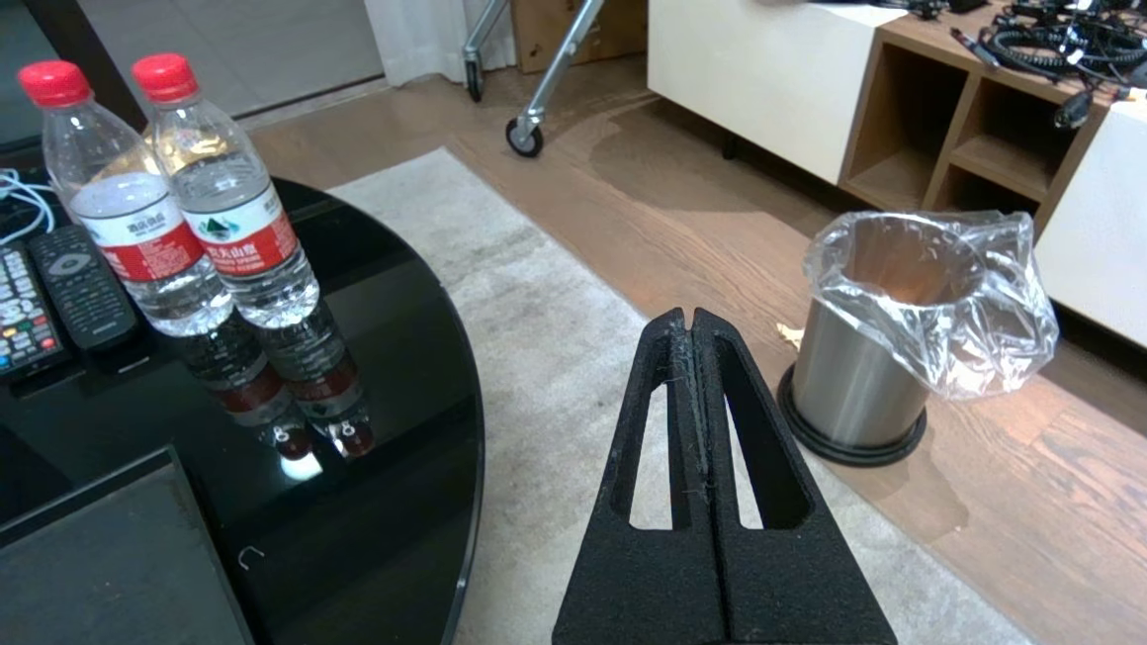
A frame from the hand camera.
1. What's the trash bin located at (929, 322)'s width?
0.311m, roughly.
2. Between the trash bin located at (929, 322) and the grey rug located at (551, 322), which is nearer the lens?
the trash bin
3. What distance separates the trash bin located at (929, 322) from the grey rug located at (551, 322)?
About 0.671m apart.
